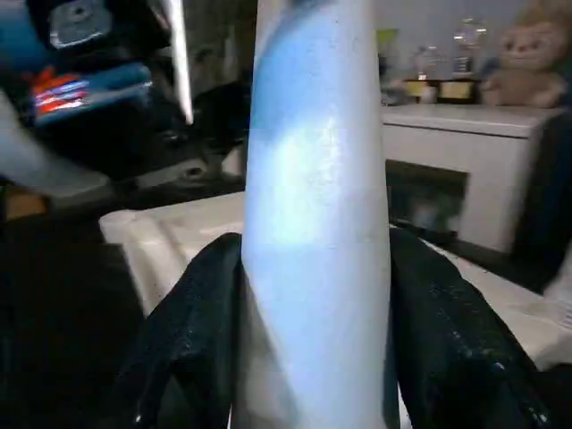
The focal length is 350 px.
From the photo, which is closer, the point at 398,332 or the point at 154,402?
the point at 154,402

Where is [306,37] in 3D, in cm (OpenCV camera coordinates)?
(0.6, -5.1, 10.0)

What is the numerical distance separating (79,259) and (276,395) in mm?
590

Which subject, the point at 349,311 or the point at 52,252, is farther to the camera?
the point at 52,252

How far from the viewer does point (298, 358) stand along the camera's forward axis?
7.6cm

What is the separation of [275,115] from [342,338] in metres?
0.060

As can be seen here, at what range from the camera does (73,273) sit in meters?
0.527

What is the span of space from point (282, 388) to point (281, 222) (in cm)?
3.7

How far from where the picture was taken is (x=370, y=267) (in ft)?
0.275

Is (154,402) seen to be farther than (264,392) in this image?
No

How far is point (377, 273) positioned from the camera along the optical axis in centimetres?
8.5

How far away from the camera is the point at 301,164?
0.089m

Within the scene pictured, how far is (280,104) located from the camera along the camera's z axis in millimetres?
98

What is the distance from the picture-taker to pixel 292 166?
0.090 meters

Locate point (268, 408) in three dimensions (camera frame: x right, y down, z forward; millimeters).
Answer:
(-4, 42, 78)

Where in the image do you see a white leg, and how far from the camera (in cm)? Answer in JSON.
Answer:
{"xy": [314, 205], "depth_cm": 8.5}

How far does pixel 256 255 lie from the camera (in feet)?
0.292
